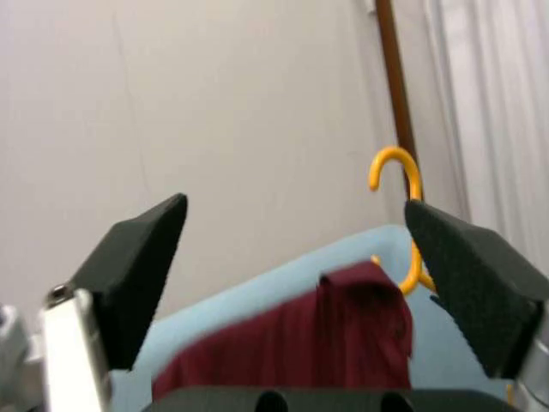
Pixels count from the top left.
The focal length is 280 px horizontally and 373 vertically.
[request] What's the camera depth reading for the pole seen at (395, 76)? Use a full sentence.
[reply] From the lens, the pole seen at (395, 76) is about 85.2 cm away.
[request] Could you work out the distance between the pole seen at (395, 76) and point (433, 158)? Use a full sentence.
[reply] Taking depth into account, the pole seen at (395, 76) and point (433, 158) are 24.7 cm apart.
[request] Checking: how far is point (220, 167) from my camera right now? Use a full sentence.
[reply] The distance between the lens and point (220, 167) is 68.7 cm.
